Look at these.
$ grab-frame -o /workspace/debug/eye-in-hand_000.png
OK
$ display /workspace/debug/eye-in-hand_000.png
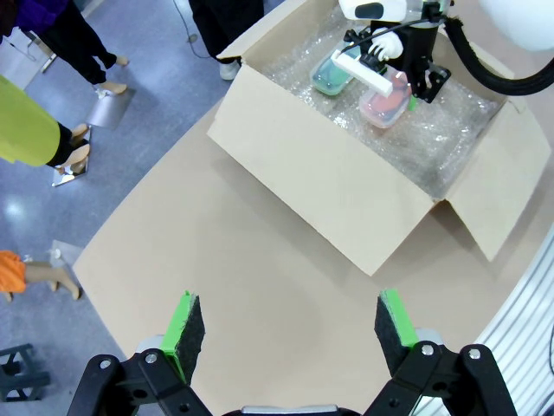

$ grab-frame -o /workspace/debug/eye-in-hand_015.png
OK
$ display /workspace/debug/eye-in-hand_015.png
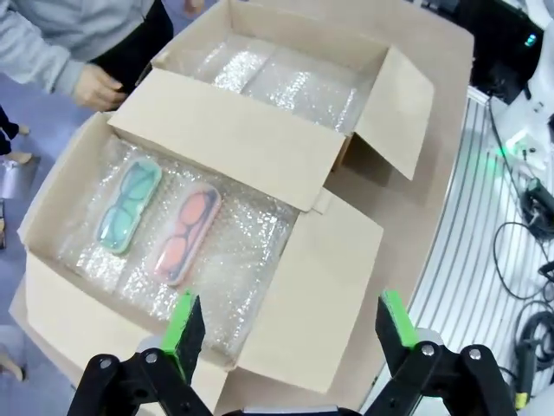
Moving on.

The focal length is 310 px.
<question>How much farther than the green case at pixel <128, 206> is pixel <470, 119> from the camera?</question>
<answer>Pixel <470, 119> is 0.307 meters farther back.</answer>
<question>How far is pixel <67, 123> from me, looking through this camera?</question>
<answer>Pixel <67, 123> sits about 1.678 meters away.</answer>
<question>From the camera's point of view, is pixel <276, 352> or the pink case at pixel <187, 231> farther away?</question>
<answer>The pink case at pixel <187, 231> is the more distant one.</answer>
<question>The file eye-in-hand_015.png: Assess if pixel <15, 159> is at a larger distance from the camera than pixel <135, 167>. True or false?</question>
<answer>True</answer>
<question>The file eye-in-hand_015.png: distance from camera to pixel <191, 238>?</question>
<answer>Maybe 0.466 meters.</answer>
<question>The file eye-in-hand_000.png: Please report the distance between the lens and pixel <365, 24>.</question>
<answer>I'd estimate 0.493 meters.</answer>
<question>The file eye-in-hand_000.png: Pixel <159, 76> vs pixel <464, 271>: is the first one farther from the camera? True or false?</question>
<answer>True</answer>
